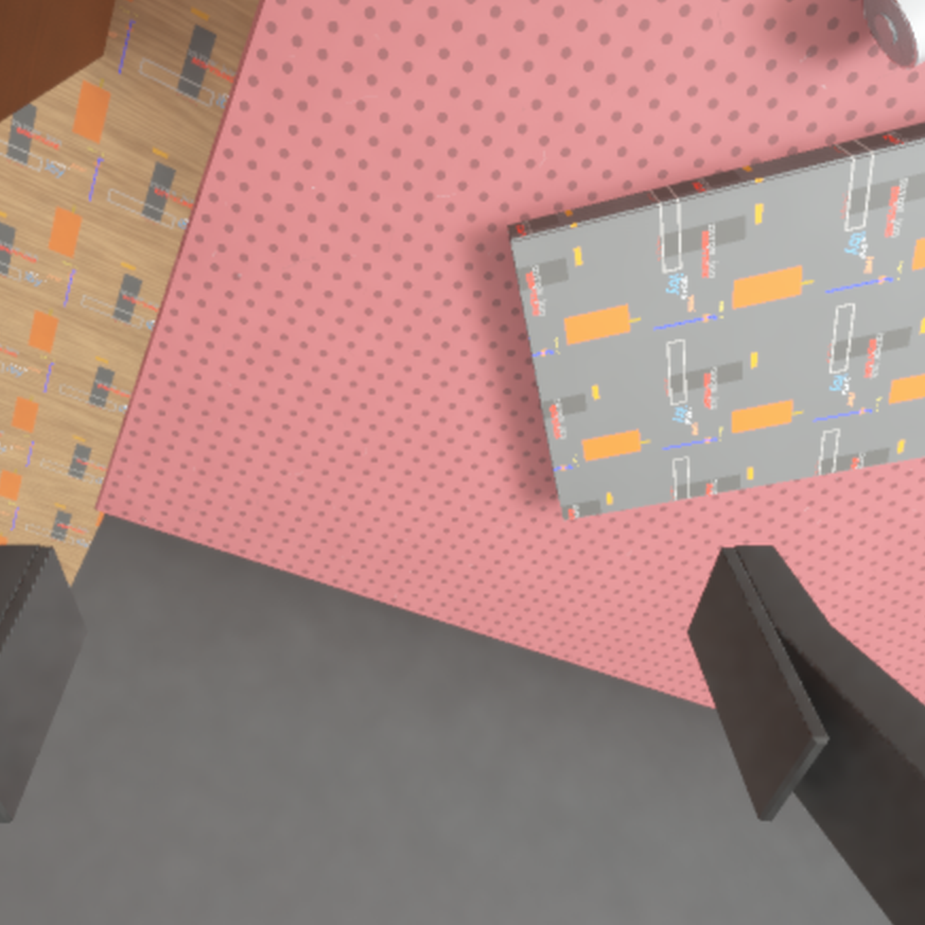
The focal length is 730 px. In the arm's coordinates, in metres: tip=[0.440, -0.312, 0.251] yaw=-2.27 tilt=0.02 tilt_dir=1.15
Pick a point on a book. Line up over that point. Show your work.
Book: at (811, 310)
Where the gripper would land: (400, 163)
Gap right in the picture ≈ 0.181 m
Gap up in the picture ≈ -0.055 m
Picture right, in the arm's axes = (cos(yaw), sin(yaw)) = (cos(-2.27), sin(-2.27)) = (-0.644, -0.765)
Picture up, in the arm's axes = (-sin(yaw), cos(yaw)) = (0.765, -0.644)
Move = gap right · picture right + gap up · picture up = 0.181 · (-0.644, -0.765) + (-0.055) · (0.765, -0.644) = (-0.159, -0.103) m
New position = tip + move = (0.440, -0.312) + (-0.159, -0.103) = (0.281, -0.415) m
Length of the move = √((-0.159)² + (-0.103)²) = 0.189 m
Lined up before moving (within 0.02 m)? 0.189 ≥ 0.02, so no
